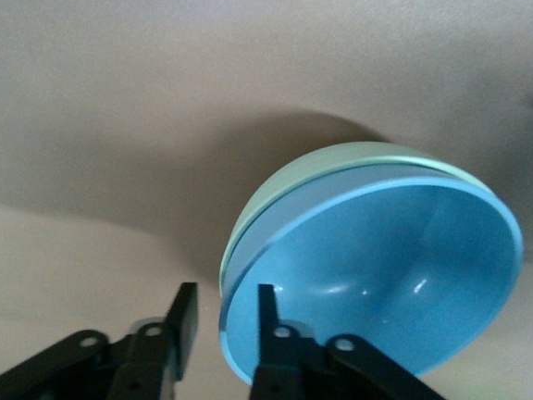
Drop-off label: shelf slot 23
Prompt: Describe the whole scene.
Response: A blue bowl sits nested in a pale green one, tilted against a plain beige-grey background with soft shadows. Two black gripper fingers reach in from the bottom edge, one of them overlapping the blue bowl.

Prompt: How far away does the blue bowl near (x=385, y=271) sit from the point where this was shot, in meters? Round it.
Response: 0.21 m.

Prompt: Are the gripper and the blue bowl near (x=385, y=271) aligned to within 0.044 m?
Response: No.

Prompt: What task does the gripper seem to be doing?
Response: Handling nested bowls

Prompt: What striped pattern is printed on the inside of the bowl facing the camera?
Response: No stripes; it's plain

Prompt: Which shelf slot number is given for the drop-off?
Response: The drop-off is shelf slot 23.

